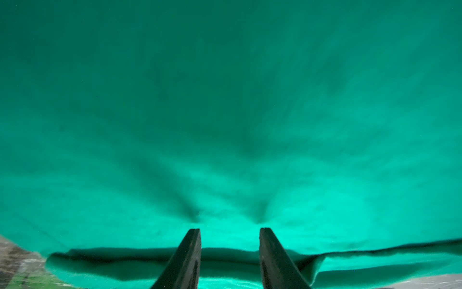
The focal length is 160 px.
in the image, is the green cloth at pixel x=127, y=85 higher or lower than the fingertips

Higher.

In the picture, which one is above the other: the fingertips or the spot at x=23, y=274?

The fingertips.

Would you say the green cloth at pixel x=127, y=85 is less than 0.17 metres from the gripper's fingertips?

Yes.

